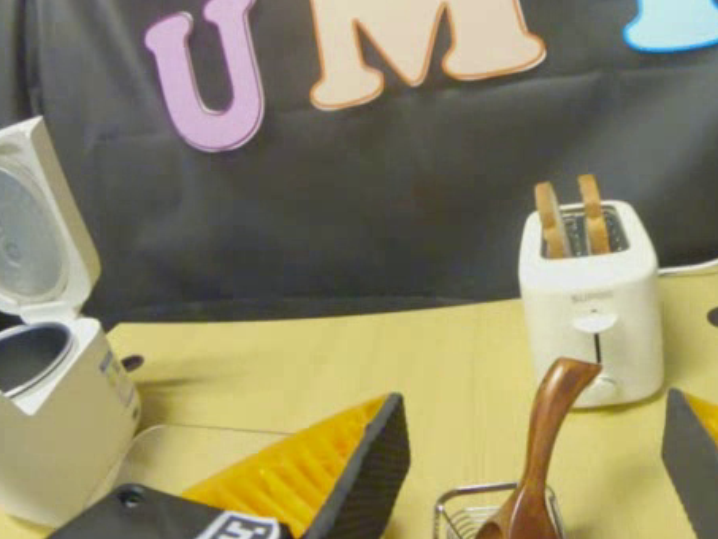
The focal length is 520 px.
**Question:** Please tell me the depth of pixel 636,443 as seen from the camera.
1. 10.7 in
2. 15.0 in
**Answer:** 2. 15.0 in

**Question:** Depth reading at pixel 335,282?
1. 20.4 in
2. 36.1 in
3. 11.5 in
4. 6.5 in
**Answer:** 2. 36.1 in

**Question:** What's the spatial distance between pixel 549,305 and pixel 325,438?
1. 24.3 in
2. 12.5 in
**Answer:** 2. 12.5 in

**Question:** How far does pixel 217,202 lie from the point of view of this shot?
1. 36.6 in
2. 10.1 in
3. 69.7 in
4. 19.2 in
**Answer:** 1. 36.6 in

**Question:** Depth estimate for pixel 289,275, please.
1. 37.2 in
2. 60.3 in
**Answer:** 1. 37.2 in

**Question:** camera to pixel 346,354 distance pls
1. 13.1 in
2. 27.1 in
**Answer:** 2. 27.1 in

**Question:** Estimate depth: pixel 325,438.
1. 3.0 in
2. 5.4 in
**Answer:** 2. 5.4 in

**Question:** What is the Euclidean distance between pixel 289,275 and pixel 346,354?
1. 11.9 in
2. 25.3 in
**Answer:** 1. 11.9 in

